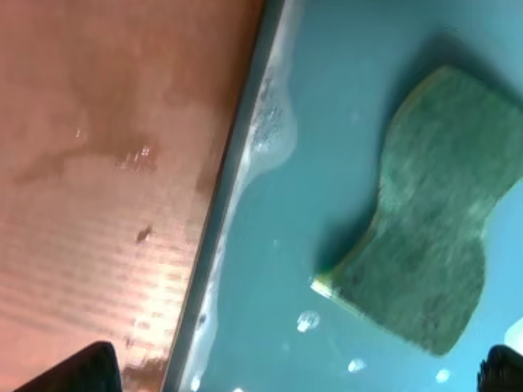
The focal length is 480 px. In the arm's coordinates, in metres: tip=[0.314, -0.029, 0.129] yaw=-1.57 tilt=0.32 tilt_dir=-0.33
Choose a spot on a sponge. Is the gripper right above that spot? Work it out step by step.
Sponge: pixel (443, 230)
Spot straight below the gripper: (268, 229)
Error right in the image ≈ 0.077 m
Error up in the image ≈ 0.004 m
Image right, in the arm's axes = (cos(yaw), sin(yaw)) = (cos(-1.57), sin(-1.57)) = (0.001, -1.000)
Image up, in the arm's axes = (-sin(yaw), cos(yaw)) = (1.000, 0.001)
Move = error right × image right + error up × image up = 0.077 × (0.001, -1.000) + 0.004 × (1.000, 0.001) = (0.004, -0.077) m
New position = tip + move = (0.314, -0.029) + (0.004, -0.077) = (0.318, -0.106) m
Distance to move = √(0.004² + (-0.077)²) = 0.077 m
Lined up (within 0.02 m)? 0.077 ≥ 0.02, so no
